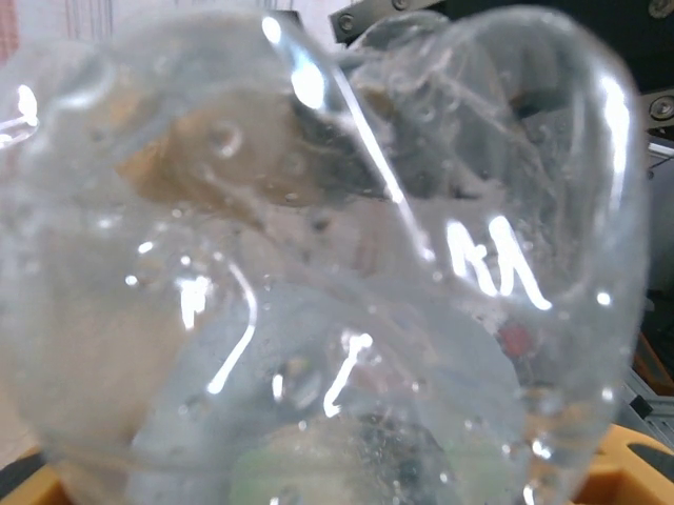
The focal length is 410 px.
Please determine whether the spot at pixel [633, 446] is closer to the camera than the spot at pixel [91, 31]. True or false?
True.
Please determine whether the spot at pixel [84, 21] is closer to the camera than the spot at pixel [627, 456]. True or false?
False.
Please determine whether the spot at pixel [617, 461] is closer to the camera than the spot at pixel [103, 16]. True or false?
True.
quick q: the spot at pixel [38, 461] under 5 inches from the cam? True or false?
True.
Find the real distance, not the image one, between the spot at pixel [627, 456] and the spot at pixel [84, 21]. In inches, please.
Roughly 24.6 inches.
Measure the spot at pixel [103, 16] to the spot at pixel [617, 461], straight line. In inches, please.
Roughly 24.2 inches.
